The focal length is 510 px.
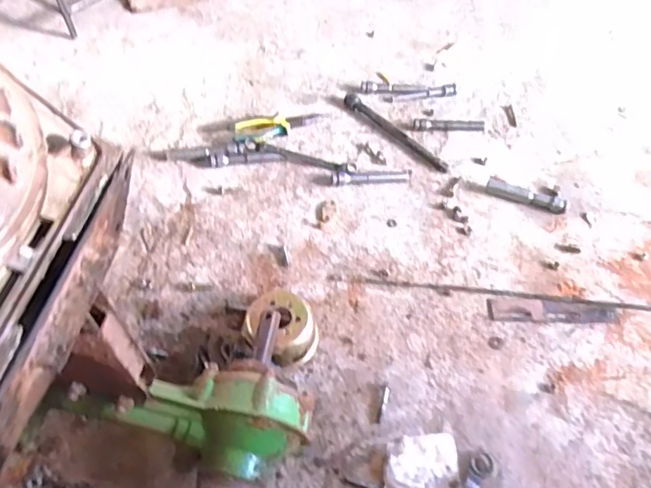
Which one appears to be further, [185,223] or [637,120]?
[637,120]

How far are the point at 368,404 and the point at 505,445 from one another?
178 millimetres

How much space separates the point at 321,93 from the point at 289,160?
20.4 centimetres

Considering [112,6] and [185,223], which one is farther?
[112,6]

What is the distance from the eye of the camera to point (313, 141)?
0.931 meters

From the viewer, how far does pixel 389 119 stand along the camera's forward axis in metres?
0.975

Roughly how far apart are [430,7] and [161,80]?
26.03 inches

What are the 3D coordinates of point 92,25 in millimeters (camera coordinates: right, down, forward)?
(-501, -469, 1092)

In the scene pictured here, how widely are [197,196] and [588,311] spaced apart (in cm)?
63.4

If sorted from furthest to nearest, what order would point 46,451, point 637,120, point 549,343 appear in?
point 637,120 → point 549,343 → point 46,451

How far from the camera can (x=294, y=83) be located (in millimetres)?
1029

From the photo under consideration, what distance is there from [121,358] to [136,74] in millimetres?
780

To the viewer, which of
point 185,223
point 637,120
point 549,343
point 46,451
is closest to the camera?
point 46,451

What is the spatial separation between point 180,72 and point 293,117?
267 mm

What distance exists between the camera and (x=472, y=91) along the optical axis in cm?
103.4

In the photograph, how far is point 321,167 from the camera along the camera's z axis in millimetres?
894

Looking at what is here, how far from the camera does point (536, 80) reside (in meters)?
1.076

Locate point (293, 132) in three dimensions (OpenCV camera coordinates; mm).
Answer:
(-59, -205, 935)

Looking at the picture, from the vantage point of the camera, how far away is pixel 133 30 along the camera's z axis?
1.105 meters

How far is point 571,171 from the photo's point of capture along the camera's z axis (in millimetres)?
918

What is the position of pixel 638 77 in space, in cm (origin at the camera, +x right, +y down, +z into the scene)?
(67.8, -36.0, 110.0)

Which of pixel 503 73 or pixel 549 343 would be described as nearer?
pixel 549 343

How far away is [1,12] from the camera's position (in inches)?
45.76
